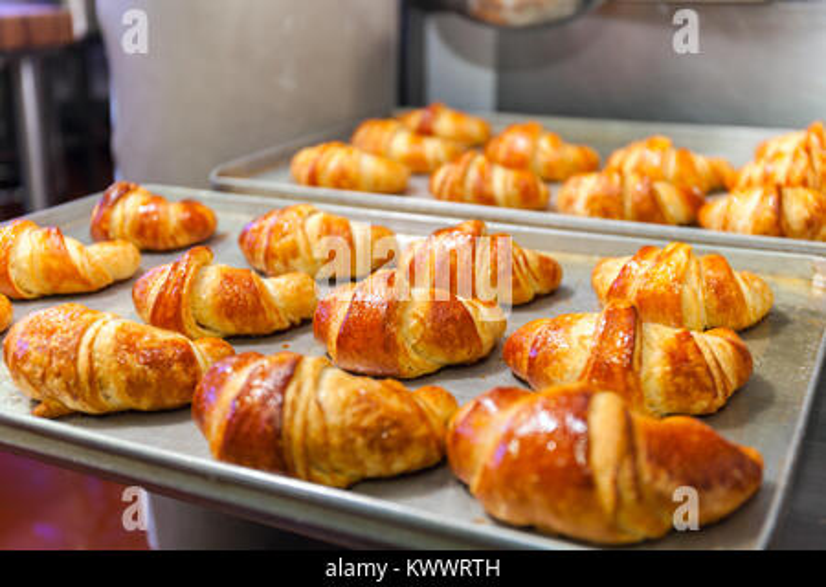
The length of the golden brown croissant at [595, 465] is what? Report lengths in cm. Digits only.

13.0

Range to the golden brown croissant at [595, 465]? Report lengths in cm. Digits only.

54.3

